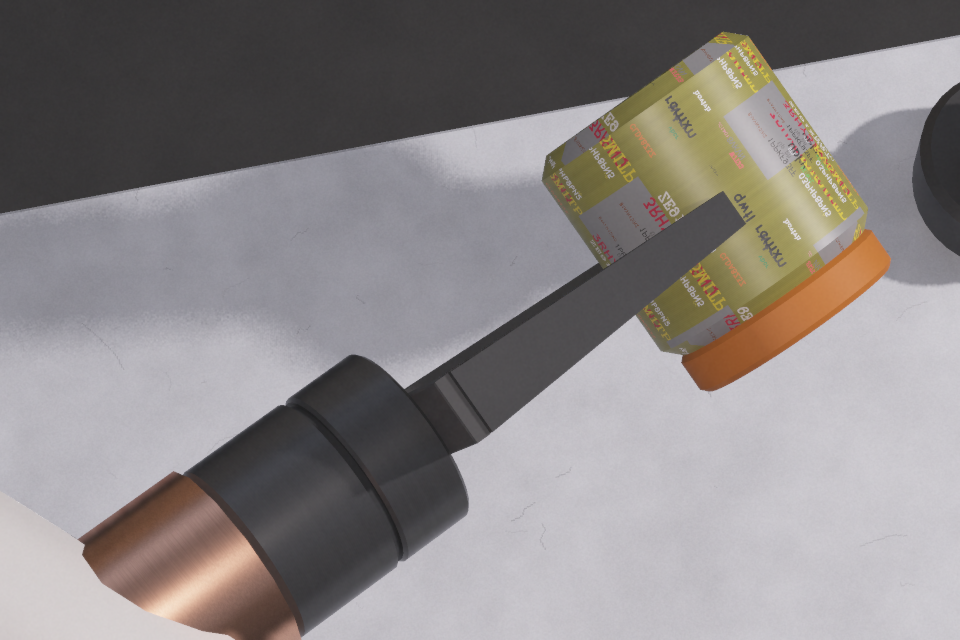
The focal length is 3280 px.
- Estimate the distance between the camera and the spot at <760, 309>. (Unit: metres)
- Depth: 1.05 meters.
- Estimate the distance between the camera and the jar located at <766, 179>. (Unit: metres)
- Depth: 1.05 meters.
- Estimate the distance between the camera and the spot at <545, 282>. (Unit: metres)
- Depth: 1.33 meters.
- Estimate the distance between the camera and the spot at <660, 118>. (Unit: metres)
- Depth: 1.04 meters.
